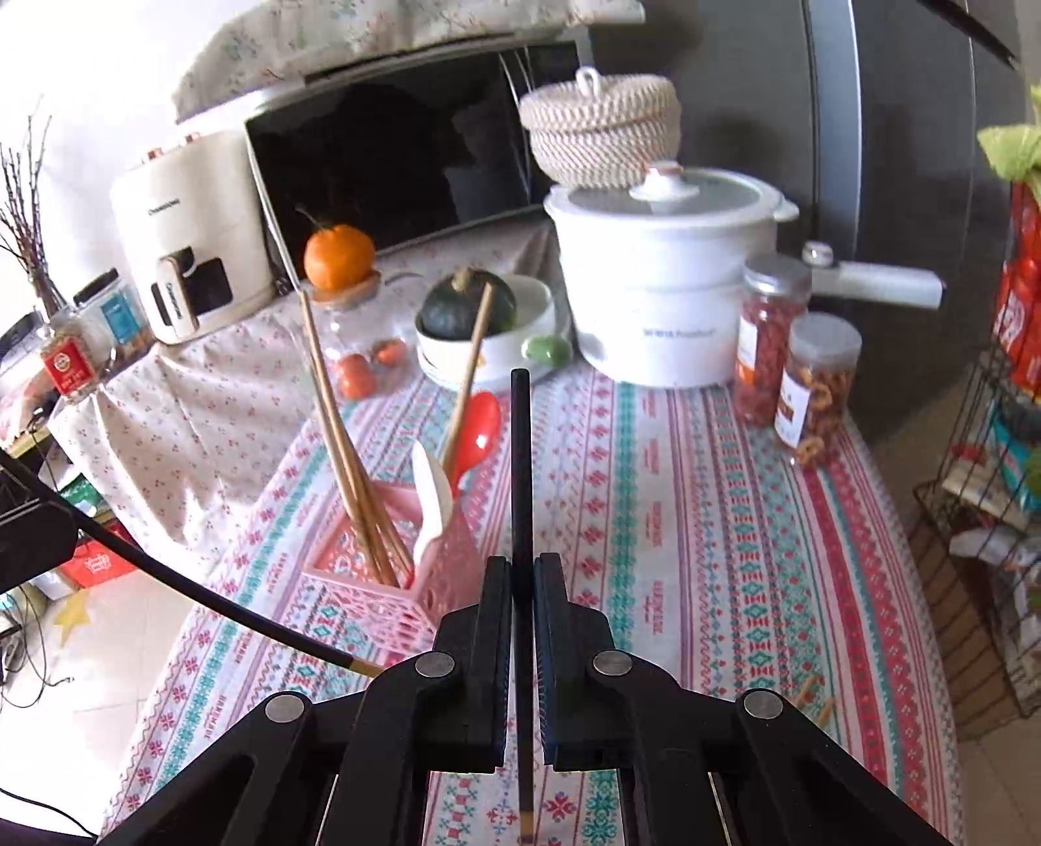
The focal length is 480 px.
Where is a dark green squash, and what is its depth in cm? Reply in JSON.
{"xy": [453, 300], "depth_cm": 48.3}
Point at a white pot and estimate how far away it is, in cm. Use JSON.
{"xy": [652, 256], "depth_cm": 37.0}
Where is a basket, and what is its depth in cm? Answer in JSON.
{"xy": [598, 130], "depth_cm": 38.9}
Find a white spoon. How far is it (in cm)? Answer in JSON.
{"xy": [431, 483], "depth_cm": 23.3}
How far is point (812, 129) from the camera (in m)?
0.422
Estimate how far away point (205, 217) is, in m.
0.522
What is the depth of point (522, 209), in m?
0.646
